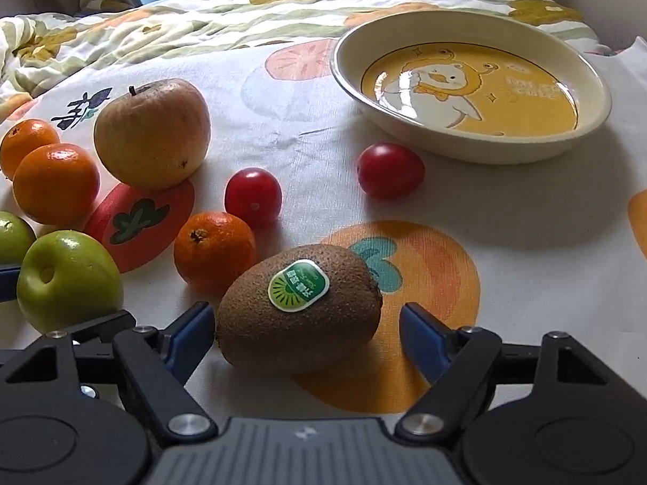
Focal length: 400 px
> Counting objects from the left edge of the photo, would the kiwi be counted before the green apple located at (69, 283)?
no
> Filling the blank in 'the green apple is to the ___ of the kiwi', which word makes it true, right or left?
left
